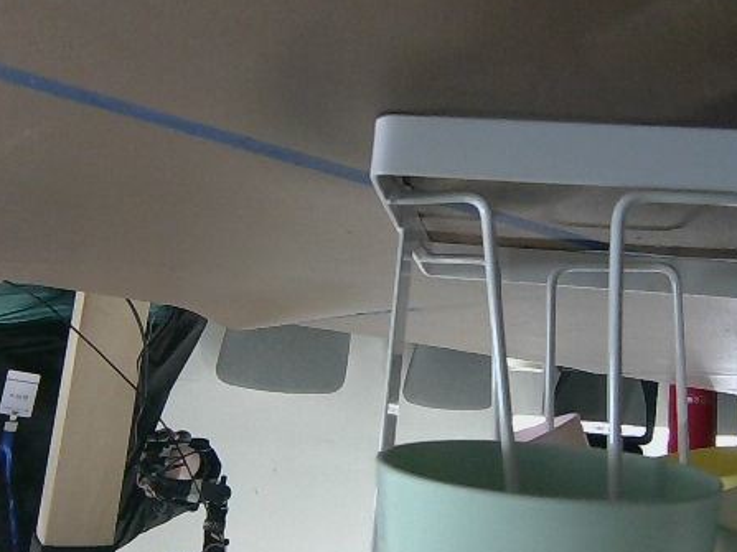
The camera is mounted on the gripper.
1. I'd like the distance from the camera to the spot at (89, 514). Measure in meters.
That's 1.141 m.
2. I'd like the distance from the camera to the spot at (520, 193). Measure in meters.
That's 0.229 m.
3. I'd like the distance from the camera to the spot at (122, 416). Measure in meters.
That's 1.174 m.
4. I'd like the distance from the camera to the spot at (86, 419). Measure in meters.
That's 1.152 m.
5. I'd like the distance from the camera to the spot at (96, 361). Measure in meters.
That's 1.164 m.
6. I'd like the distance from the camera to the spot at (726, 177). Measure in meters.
That's 0.163 m.
